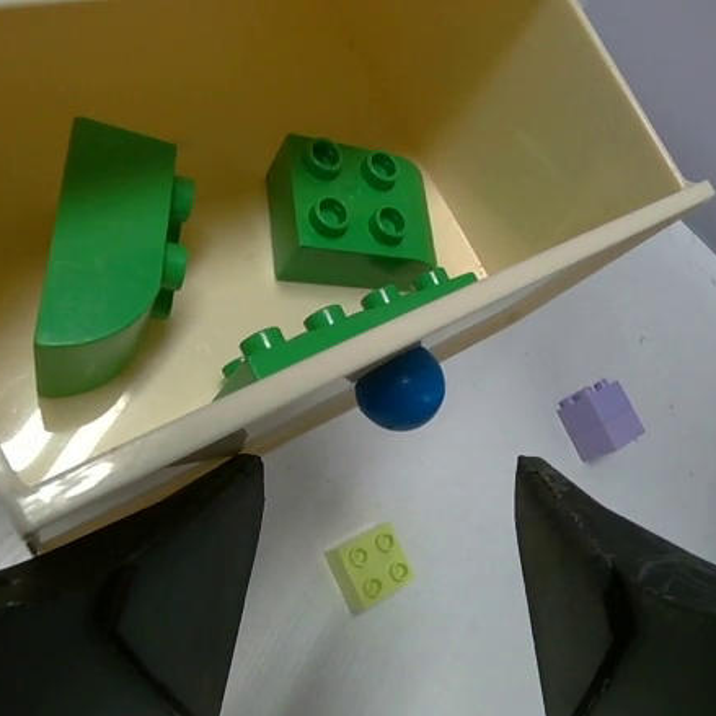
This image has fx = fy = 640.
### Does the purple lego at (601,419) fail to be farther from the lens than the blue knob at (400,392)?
No.

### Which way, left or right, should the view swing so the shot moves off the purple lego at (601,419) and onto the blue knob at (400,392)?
Left.

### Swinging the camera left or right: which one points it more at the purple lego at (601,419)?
Right.

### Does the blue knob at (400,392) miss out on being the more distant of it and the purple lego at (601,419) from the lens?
Yes.

